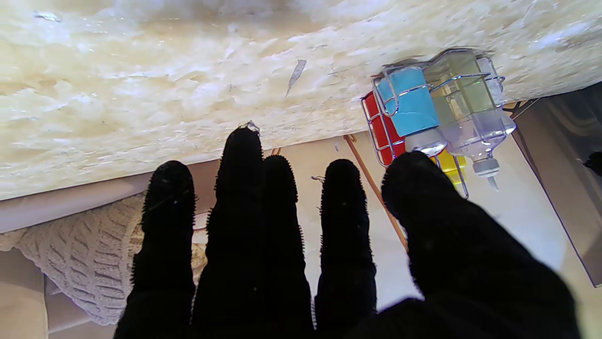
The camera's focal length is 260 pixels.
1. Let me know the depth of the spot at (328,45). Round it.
~0.20 m
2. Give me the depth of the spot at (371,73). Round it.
~0.27 m
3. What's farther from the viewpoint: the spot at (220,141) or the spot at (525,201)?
the spot at (525,201)
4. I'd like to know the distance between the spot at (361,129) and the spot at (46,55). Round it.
~0.47 m
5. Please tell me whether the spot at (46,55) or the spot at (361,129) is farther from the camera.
the spot at (361,129)
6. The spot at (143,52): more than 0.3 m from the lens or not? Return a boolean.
false
